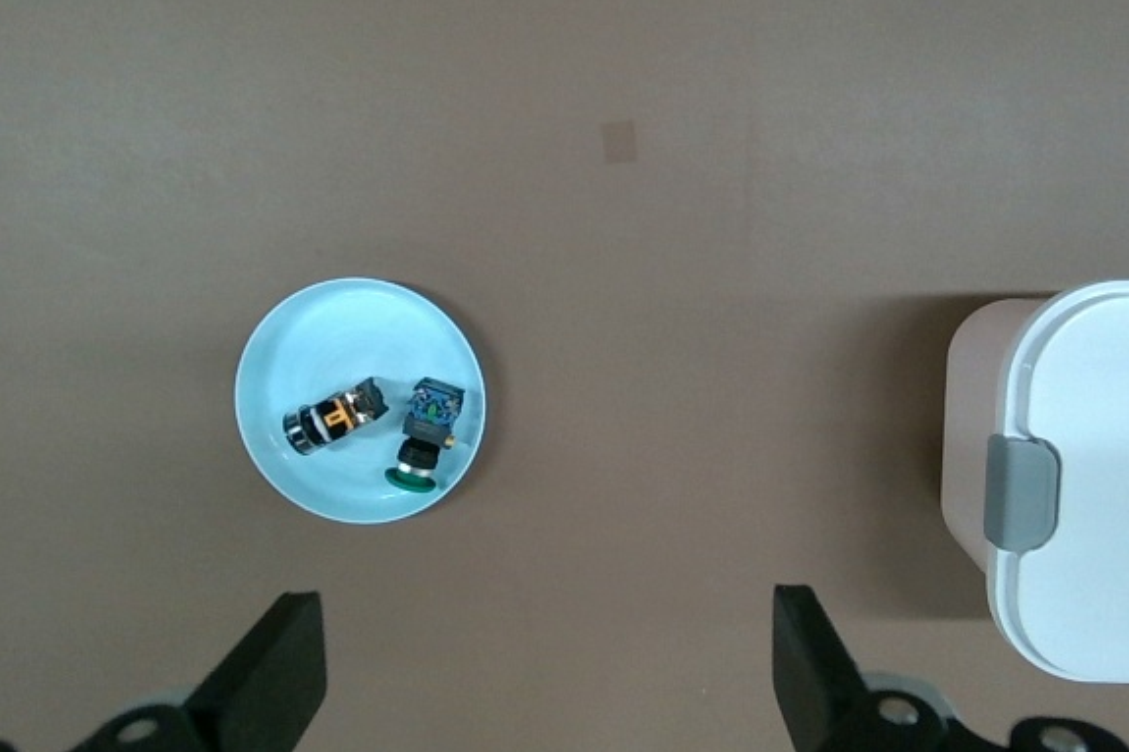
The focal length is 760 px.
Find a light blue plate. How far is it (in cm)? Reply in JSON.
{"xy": [340, 334], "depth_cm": 56.6}
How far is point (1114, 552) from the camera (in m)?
0.422
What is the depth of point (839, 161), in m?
0.550
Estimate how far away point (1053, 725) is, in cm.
9.9
